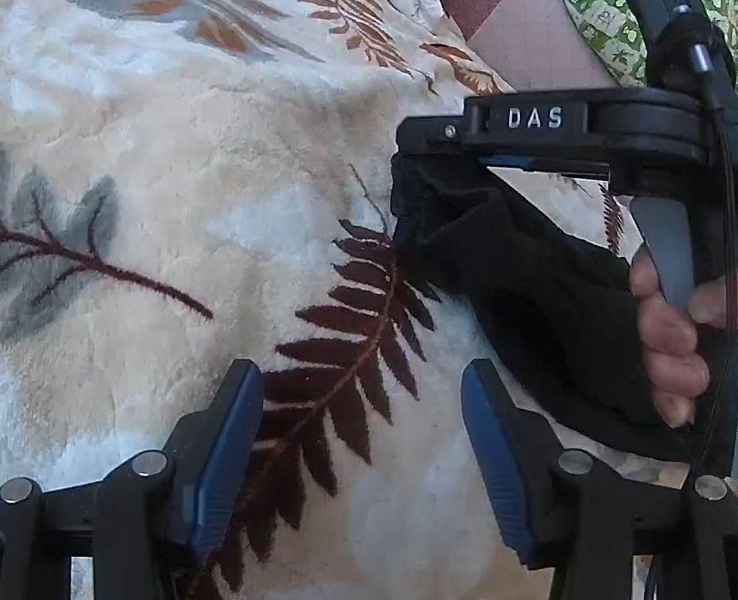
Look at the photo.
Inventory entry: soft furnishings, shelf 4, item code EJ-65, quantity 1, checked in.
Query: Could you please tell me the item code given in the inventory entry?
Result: The item code is EJ-65.
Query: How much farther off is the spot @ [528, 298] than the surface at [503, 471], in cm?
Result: 12.2 cm.
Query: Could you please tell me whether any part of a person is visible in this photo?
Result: Yes, fingers are visible.
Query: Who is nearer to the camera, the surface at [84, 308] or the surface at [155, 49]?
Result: The surface at [84, 308].
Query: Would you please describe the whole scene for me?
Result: A soft cream blanket with brown and grey leaf designs fills most of the view, and a pair of dark jaws with blue pads is open in the foreground. On the right, a hand is on a second black device marked "DAS", with a piece of black fabric at its end. Patches of pink and green patterned fabric show at the top right.
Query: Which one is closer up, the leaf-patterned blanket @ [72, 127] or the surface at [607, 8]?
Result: The leaf-patterned blanket @ [72, 127].
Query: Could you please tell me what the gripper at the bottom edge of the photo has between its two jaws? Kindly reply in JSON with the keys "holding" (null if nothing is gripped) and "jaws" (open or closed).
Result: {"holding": null, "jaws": "open"}
